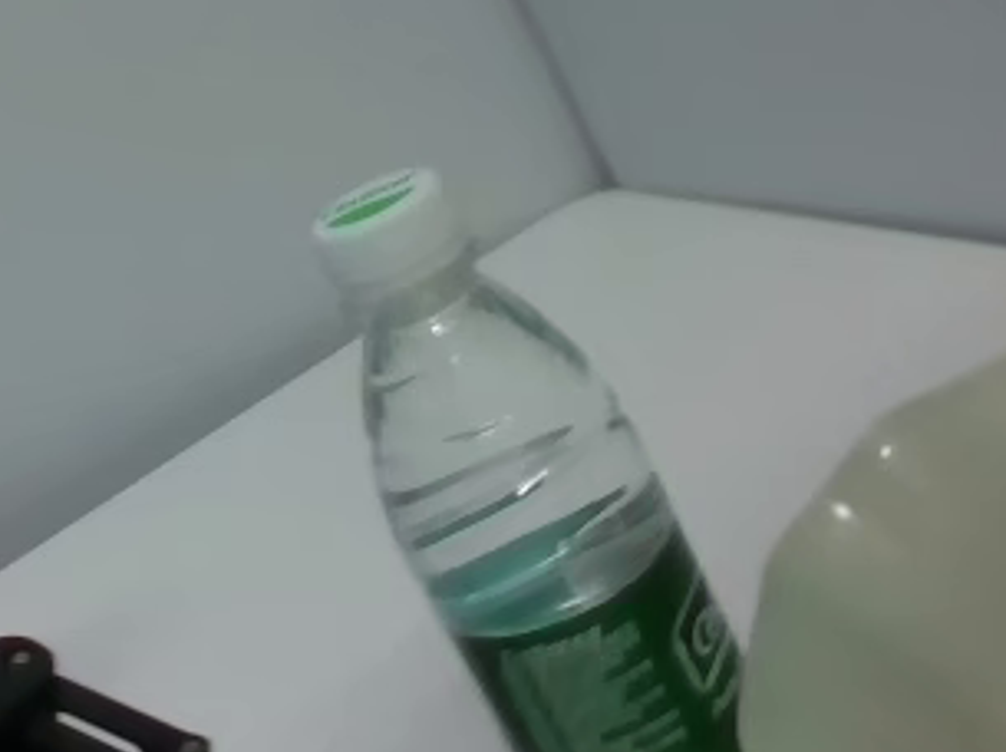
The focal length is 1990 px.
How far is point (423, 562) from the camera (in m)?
0.449
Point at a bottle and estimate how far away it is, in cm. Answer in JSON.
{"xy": [529, 509], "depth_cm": 43.3}
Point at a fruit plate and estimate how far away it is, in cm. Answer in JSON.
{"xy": [915, 684], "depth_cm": 45.0}
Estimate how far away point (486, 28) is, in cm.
89.4
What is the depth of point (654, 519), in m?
0.443
